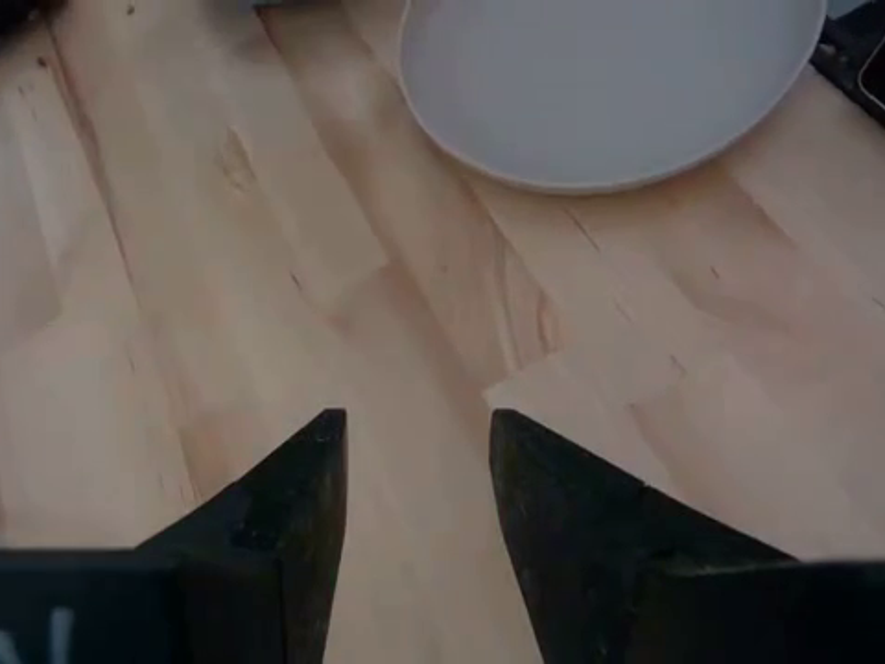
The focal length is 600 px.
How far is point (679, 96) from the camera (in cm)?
27.2
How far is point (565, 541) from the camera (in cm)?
7.7
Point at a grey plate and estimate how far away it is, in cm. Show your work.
Pixel: (613, 83)
Edges: (404, 95), (782, 95)
Apparent span = 782 - 404 = 378 px
Actual span ≈ 17.1 cm
Distance = focal length * actual span / apparent span = 600 * 17.1 / 378 = 27.1 cm
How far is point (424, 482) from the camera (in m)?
0.252
